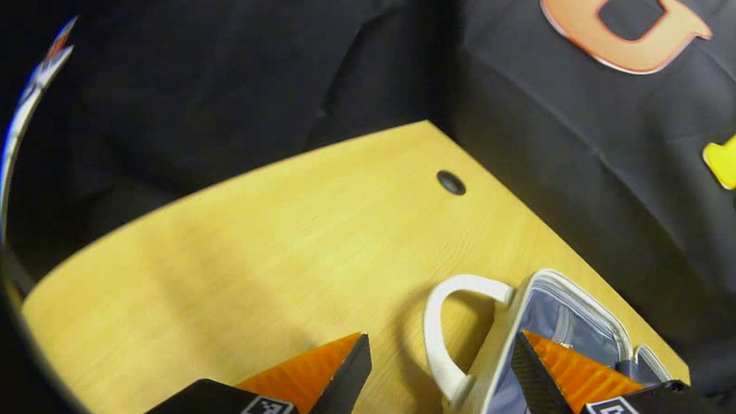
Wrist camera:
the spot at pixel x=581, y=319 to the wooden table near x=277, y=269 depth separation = 5 cm
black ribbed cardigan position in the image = not in the image
